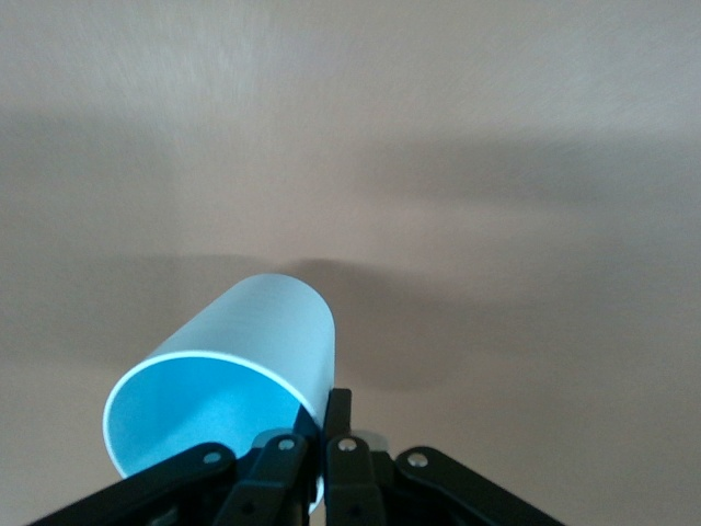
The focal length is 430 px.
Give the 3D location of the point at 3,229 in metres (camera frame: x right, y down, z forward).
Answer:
(-0.196, -0.021, 0.235)

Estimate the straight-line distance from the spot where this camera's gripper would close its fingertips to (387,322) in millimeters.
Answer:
96

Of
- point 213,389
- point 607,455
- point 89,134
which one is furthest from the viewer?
point 607,455

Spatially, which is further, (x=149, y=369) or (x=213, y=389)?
(x=213, y=389)

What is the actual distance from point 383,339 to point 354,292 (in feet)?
0.116

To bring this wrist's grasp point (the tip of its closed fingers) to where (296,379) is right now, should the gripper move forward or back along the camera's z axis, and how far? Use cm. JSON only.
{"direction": "back", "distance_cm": 3.4}

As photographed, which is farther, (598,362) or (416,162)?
(598,362)

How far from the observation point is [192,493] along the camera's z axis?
10.1 centimetres

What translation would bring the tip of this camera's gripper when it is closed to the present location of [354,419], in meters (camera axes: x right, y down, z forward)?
(0.011, 0.036, 0.111)

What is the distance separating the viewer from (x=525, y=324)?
250 mm

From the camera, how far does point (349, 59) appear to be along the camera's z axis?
202 mm

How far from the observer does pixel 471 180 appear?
221mm

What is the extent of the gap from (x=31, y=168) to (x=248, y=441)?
0.183 meters

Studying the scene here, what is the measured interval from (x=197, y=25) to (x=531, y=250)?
0.204m

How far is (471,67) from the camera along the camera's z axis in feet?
0.663

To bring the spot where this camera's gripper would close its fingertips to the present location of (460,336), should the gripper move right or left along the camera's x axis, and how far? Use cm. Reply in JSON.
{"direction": "right", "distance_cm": 7.4}

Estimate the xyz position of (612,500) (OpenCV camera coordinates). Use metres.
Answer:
(0.182, 0.164, 0.296)

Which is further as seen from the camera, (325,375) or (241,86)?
(241,86)

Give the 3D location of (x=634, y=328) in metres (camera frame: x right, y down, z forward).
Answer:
(0.166, 0.036, 0.249)

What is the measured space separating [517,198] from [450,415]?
0.469ft

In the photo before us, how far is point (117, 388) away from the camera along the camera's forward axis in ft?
0.435

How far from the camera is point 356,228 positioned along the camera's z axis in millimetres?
231

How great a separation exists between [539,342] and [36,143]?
0.981ft

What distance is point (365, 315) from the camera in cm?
24.9

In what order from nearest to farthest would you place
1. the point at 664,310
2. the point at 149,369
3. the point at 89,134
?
the point at 149,369 → the point at 89,134 → the point at 664,310

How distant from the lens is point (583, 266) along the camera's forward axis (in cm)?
23.6

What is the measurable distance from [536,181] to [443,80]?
0.071 meters
